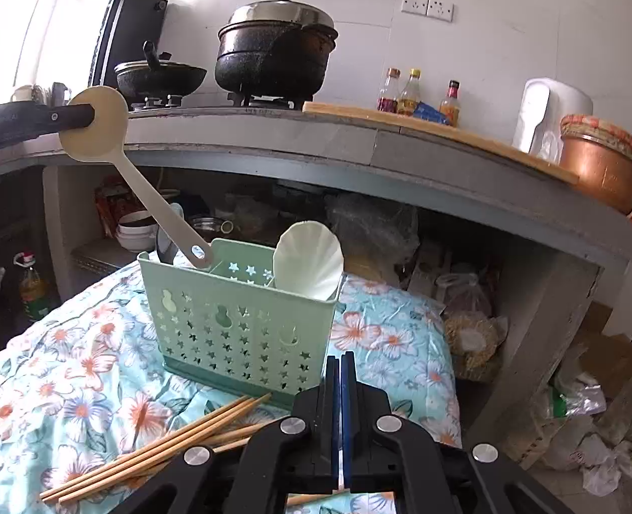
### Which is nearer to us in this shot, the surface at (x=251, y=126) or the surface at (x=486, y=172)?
surface at (x=486, y=172)

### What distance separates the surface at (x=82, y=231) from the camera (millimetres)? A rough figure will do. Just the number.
849

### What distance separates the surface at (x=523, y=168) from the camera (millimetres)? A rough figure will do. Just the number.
374

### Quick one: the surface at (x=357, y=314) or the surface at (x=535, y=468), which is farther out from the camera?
surface at (x=535, y=468)

